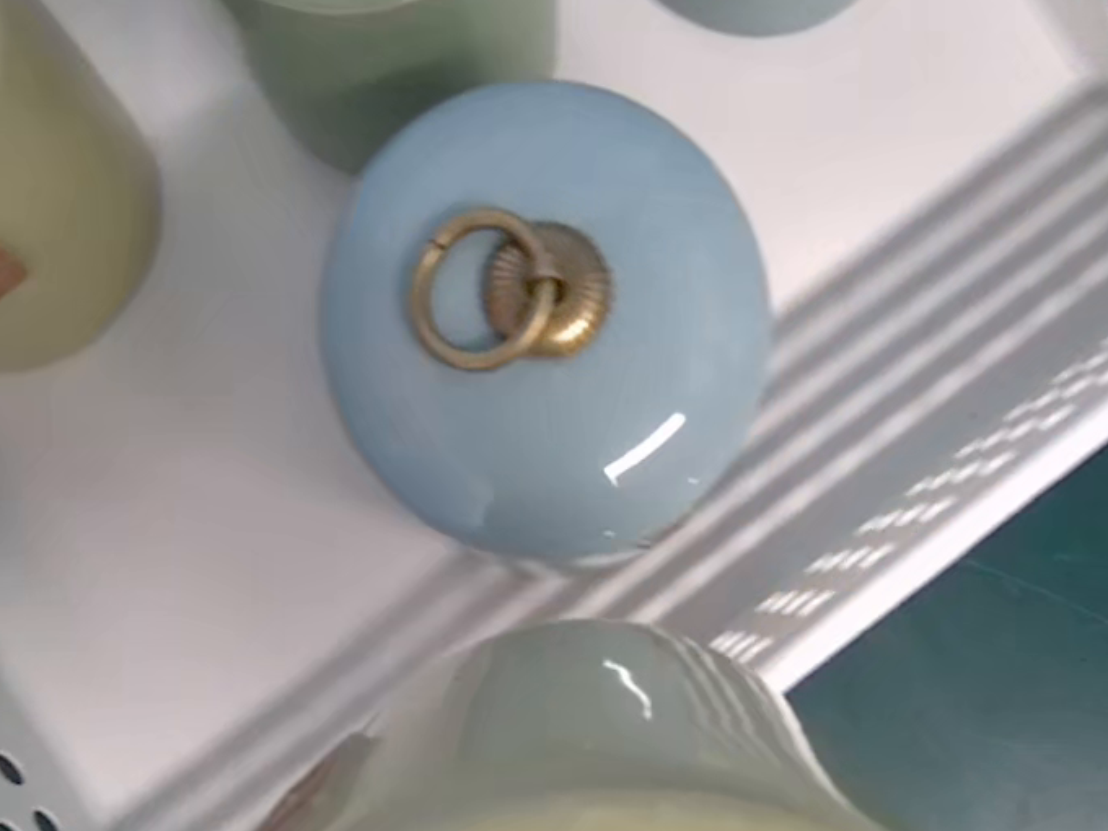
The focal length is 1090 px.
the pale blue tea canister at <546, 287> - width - 78 mm.
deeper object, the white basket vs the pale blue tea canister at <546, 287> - The white basket.
